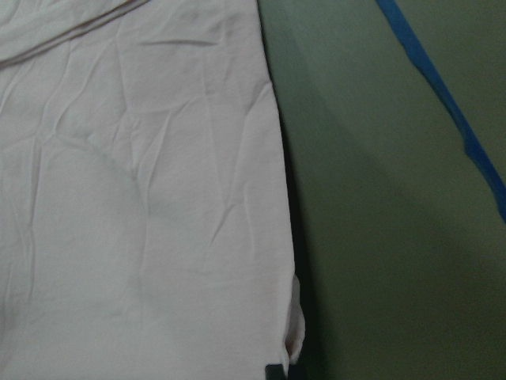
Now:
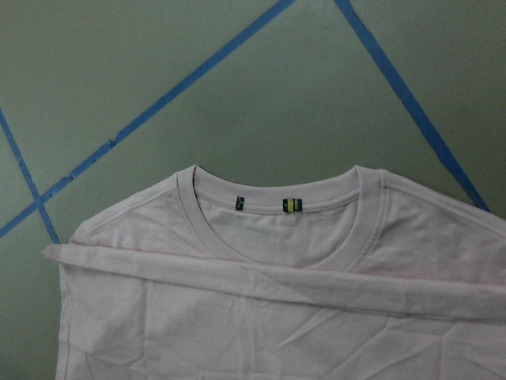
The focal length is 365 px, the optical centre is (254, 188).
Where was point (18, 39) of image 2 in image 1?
out of view
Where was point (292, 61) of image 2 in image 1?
out of view
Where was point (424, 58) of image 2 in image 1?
out of view
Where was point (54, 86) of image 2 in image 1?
out of view
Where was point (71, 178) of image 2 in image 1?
out of view
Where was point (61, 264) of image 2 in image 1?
out of view
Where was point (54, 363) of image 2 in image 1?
out of view
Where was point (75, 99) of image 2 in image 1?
out of view
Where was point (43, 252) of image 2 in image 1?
out of view
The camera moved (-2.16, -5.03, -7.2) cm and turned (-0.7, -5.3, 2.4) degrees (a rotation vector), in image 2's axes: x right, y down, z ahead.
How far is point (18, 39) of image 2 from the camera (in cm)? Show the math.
Same point in image 1: out of view, so can't triangulate
Estimated depth ≈ 44.2 cm
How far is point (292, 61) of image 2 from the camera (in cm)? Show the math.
Same point in image 1: out of view, so can't triangulate
Estimated depth ≈ 32.3 cm
